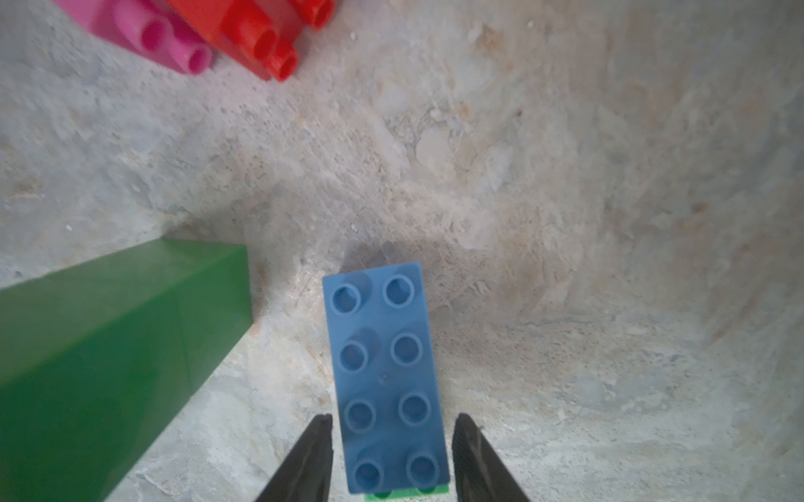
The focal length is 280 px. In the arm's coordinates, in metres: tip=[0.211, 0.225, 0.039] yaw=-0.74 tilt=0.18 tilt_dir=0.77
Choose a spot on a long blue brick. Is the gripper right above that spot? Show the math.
Long blue brick: at (385, 374)
Going straight down, the gripper lands at: (393, 425)
Gap right in the picture ≈ -0.003 m
Gap up in the picture ≈ 0.023 m
Picture right, in the arm's axes = (cos(yaw), sin(yaw)) = (cos(-0.74), sin(-0.74)) = (0.738, -0.674)
Picture up, in the arm's axes = (-sin(yaw), cos(yaw)) = (0.674, 0.738)
Move = gap right × picture right + gap up × picture up = -0.003 × (0.738, -0.674) + 0.023 × (0.674, 0.738) = (0.013, 0.019) m
Goal = tip + move = (0.211, 0.225) + (0.013, 0.019) = (0.224, 0.244) m
Distance to move = √(0.013² + 0.019²) = 0.023 m
Lined up (within 0.02 m)? 0.023 ≥ 0.02, so no
